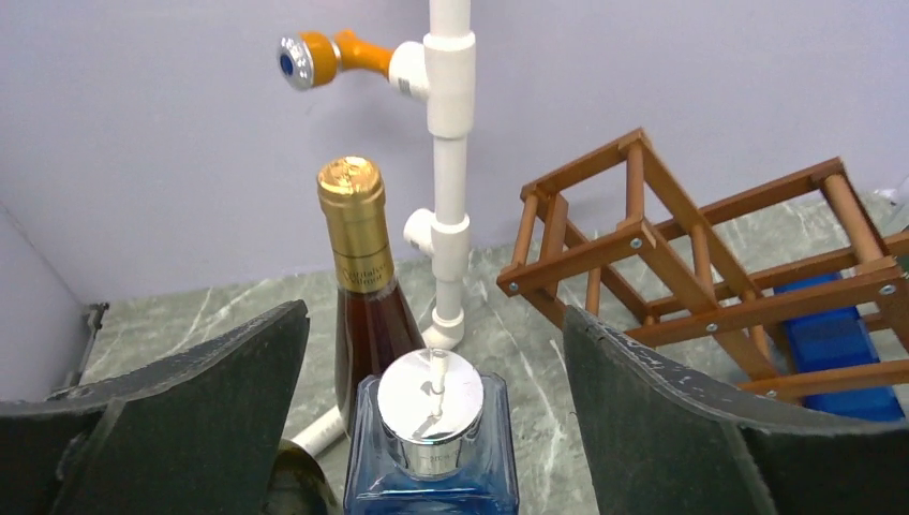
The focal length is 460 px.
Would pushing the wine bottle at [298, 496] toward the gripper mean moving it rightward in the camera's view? yes
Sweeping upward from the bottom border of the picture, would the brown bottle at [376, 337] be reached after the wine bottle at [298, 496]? yes
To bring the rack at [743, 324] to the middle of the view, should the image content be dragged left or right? left
